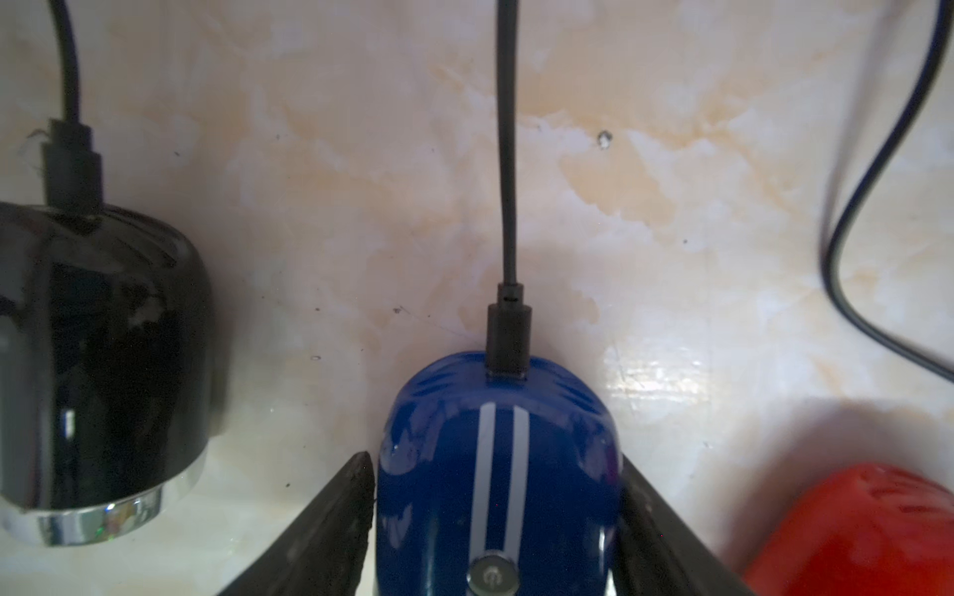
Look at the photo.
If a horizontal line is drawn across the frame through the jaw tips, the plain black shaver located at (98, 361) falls above it.
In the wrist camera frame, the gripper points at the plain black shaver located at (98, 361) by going up.
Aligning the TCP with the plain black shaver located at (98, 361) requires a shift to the left.
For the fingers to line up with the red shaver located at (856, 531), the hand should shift 87 mm right.
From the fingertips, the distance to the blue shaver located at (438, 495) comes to 32 mm.
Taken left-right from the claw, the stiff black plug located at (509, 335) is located 6 mm right.
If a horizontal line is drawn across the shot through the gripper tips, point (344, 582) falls below it.
